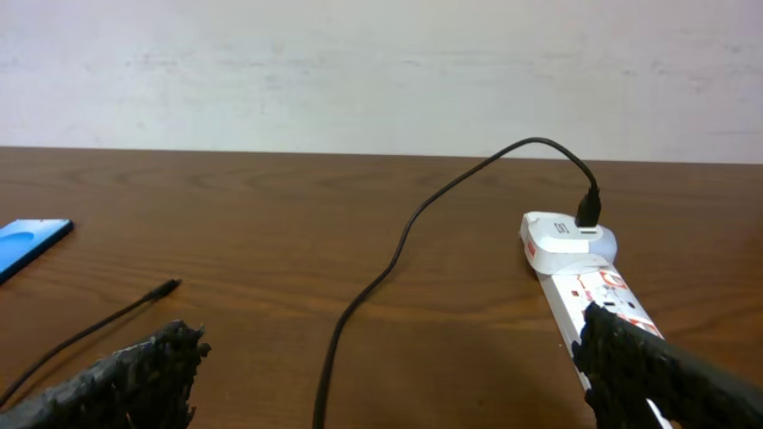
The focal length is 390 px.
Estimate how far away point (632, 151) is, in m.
0.584
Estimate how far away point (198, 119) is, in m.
0.620
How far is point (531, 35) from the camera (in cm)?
51.6
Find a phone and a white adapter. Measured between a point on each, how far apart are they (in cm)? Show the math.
Phone: at (30, 236), depth ≈ 42.3 cm
White adapter: at (568, 249), depth ≈ 31.6 cm
Offset across the image ≈ 54.0 cm
Depth offset = 42.3 − 31.6 = 10.7 cm
Total distance = √(offset across the image² + depth offset²) = √(54.0² + 10.7²) = 55.0 cm
